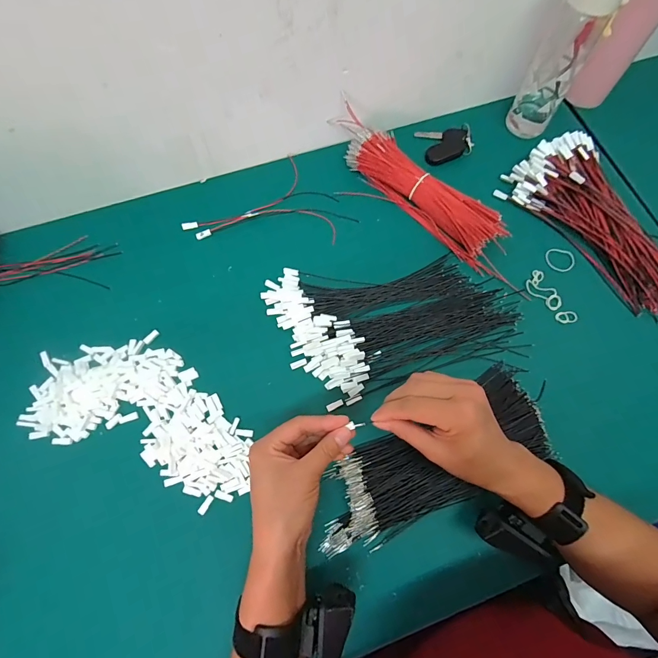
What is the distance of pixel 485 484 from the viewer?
297mm

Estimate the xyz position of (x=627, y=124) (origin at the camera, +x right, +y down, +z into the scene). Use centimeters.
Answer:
(71.7, -48.3, 88.8)

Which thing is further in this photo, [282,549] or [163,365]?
[163,365]

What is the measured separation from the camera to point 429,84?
21.15 inches

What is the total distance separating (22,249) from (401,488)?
55.4 centimetres

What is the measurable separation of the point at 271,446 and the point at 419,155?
0.456m

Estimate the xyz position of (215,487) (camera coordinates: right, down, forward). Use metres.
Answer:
(-0.120, 0.170, 0.382)

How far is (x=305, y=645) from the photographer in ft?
0.941

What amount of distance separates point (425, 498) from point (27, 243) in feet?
1.916

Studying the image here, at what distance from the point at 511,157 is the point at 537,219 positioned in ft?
0.310

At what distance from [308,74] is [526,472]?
49.4cm

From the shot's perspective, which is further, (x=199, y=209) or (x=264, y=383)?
(x=199, y=209)

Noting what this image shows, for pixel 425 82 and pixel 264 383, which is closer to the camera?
pixel 264 383

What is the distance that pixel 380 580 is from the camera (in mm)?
352

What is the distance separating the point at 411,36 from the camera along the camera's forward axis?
1.667ft

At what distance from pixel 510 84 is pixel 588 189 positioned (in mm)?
184

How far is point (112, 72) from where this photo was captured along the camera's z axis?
39.5 cm

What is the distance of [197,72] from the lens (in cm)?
41.6

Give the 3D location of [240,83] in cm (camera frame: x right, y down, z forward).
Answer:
(-9.9, -27.6, 44.1)

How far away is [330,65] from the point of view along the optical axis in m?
0.457

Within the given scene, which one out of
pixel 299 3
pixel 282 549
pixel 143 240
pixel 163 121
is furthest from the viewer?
pixel 143 240

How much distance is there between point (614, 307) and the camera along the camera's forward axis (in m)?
0.456

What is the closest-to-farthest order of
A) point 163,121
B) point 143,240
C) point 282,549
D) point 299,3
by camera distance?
point 282,549
point 299,3
point 163,121
point 143,240
